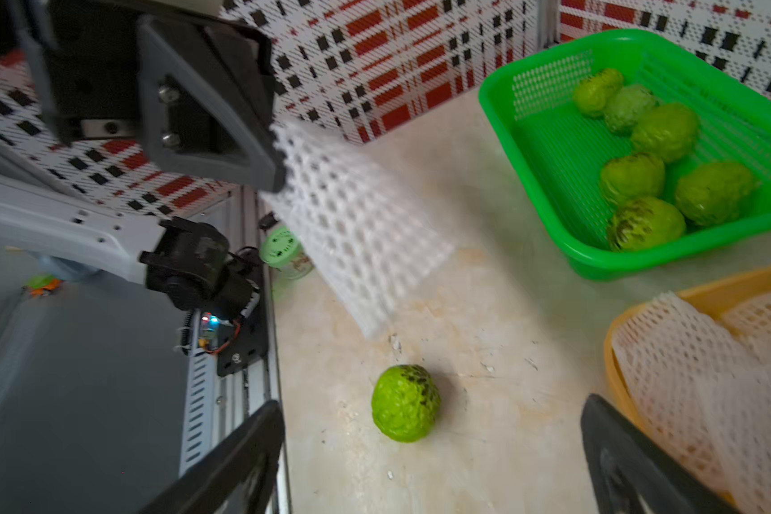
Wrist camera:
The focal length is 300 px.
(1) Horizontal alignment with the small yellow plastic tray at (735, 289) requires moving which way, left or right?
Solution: right
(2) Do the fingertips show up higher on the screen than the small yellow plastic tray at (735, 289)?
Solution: no
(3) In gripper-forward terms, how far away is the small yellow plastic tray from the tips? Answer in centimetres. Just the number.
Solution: 16.9
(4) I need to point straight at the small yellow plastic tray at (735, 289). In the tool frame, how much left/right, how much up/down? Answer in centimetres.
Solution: 27.8 to the right, then 6.5 down
